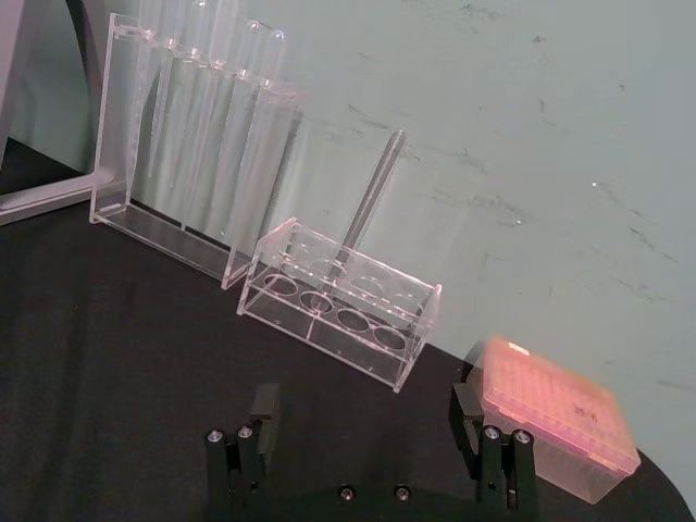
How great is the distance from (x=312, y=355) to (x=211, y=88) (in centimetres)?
26.8

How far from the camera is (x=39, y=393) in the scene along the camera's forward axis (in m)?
0.25

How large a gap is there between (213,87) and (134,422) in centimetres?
30.3

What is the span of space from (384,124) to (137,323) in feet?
0.85

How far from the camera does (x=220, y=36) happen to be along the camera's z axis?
33.7 centimetres

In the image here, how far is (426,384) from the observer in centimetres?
38.2

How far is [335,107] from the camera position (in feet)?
1.26

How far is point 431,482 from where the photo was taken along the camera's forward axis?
0.29 m

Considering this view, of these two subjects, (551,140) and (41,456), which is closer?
(41,456)

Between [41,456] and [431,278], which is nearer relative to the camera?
[41,456]

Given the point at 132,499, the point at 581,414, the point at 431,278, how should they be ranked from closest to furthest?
the point at 132,499 < the point at 581,414 < the point at 431,278

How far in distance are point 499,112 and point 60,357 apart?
365mm

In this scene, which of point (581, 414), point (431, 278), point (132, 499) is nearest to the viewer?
point (132, 499)

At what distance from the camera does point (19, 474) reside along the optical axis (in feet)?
0.69

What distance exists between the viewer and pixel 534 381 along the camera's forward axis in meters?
0.36

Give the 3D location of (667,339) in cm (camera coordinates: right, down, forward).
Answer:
(28.0, 6.8, 36.9)

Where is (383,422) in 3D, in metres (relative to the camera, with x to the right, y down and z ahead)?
(0.029, 0.123, 0.325)

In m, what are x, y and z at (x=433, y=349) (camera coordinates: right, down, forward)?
(0.089, 0.090, 0.434)

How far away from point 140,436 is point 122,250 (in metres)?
0.20

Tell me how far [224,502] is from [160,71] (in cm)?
40.6

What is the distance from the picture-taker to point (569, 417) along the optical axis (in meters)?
0.33

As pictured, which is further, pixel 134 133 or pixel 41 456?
pixel 134 133

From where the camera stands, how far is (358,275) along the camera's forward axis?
16.82 inches
